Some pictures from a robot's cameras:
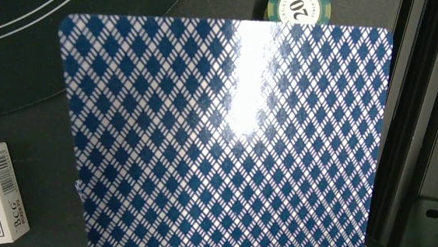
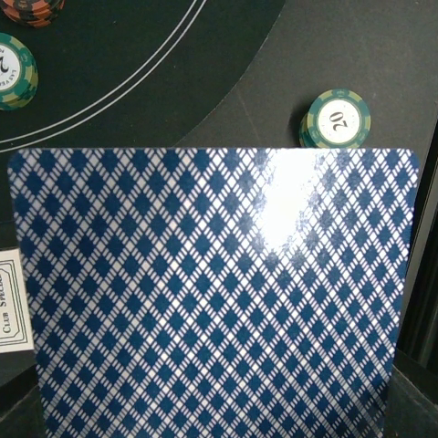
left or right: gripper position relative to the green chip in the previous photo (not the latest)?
left
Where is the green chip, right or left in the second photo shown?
right
